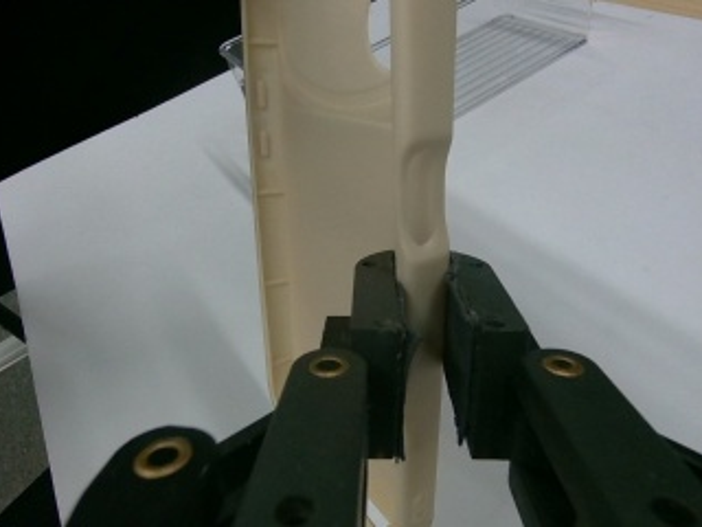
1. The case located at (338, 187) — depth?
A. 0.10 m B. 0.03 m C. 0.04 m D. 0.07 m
A. 0.10 m
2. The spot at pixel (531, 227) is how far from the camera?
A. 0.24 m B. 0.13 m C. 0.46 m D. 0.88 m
A. 0.24 m
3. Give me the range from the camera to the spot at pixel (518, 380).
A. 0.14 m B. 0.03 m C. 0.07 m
C. 0.07 m
